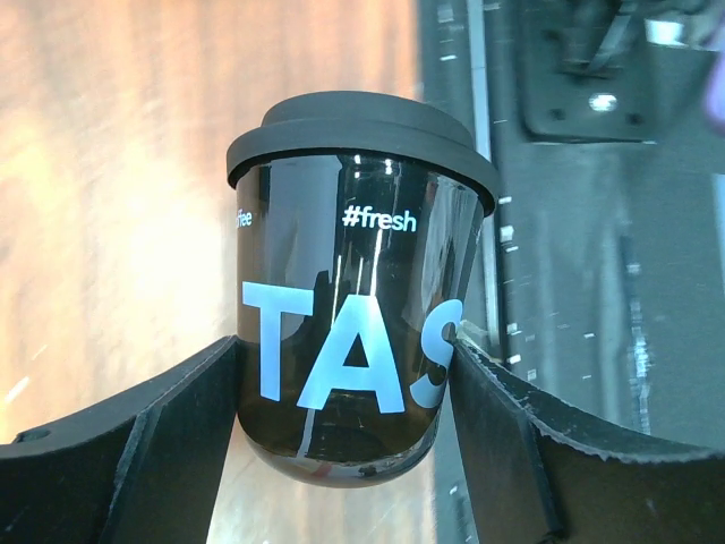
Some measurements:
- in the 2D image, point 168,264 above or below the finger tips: above
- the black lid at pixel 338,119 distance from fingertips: 7.5 centimetres
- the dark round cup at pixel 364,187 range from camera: 10.6 centimetres
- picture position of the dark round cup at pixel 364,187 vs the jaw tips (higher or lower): higher
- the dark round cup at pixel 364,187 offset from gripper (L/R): right: 0.7 centimetres
